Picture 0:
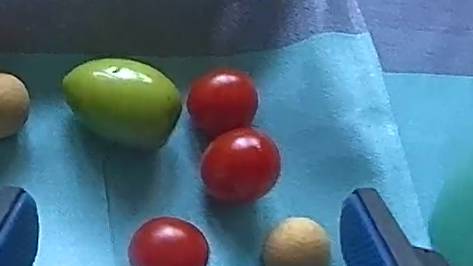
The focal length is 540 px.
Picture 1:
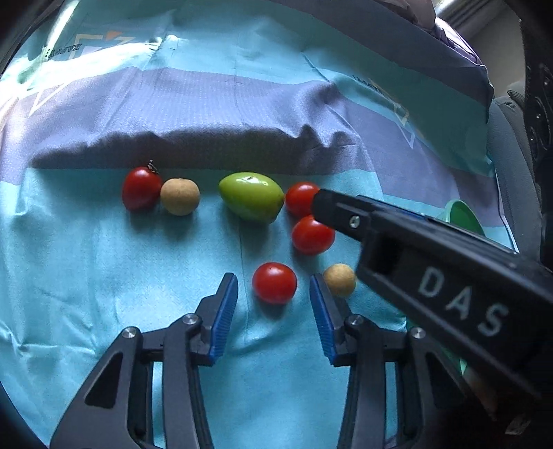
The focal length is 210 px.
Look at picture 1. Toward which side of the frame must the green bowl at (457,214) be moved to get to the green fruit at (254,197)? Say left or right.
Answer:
left
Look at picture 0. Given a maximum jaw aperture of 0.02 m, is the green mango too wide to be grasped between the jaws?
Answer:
yes
